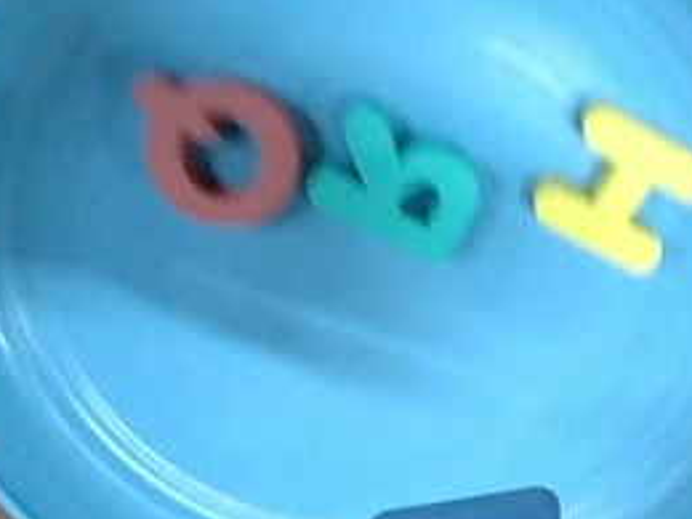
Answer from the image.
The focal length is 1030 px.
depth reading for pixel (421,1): 21.1 cm
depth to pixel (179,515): 26.4 cm
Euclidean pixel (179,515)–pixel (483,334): 8.7 cm
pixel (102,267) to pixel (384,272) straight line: 6.3 cm
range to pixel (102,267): 24.4 cm
